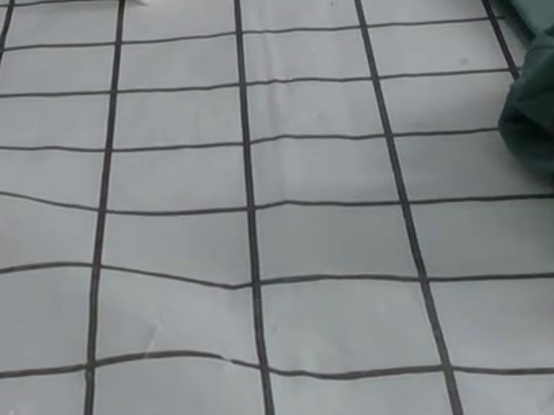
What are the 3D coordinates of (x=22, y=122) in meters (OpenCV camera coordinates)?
(-0.091, -0.031, 0.440)

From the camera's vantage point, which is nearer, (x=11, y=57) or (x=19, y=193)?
(x=19, y=193)

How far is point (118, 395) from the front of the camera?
32.0 cm

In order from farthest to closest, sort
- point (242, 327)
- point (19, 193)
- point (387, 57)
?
1. point (387, 57)
2. point (19, 193)
3. point (242, 327)

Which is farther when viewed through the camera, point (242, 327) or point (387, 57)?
point (387, 57)

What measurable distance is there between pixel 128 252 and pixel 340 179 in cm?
7.7

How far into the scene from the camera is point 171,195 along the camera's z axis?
400 mm

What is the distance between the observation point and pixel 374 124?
0.434 m

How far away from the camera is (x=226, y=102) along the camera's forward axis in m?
0.449

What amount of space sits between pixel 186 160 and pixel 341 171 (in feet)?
0.170

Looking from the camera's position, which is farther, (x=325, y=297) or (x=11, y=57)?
(x=11, y=57)

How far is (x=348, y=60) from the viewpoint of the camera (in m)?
0.472

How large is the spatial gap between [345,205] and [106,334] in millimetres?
95

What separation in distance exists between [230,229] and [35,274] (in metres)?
0.064

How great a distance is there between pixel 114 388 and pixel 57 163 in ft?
0.388

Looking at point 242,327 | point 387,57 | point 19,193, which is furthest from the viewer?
point 387,57

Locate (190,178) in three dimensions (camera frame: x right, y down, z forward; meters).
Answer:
(-0.028, -0.010, 0.409)

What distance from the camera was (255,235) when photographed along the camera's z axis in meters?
0.383

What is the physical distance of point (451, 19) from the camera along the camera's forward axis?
49.5 centimetres

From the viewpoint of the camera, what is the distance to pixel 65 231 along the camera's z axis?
1.239 feet

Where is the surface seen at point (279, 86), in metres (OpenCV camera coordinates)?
(0.000, -0.044, 0.458)

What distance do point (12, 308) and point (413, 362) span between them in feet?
0.372

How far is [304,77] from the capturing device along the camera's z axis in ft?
1.513
